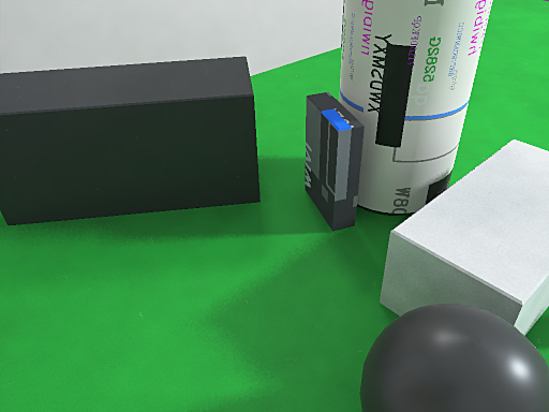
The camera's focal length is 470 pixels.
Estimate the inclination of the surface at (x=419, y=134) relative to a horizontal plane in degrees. Around 90°.
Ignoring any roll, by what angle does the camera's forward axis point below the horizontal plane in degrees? Around 37°.
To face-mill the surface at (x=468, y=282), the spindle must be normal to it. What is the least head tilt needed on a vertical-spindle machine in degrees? Around 90°.
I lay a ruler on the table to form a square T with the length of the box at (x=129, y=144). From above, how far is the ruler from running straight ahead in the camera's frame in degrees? Around 7°.
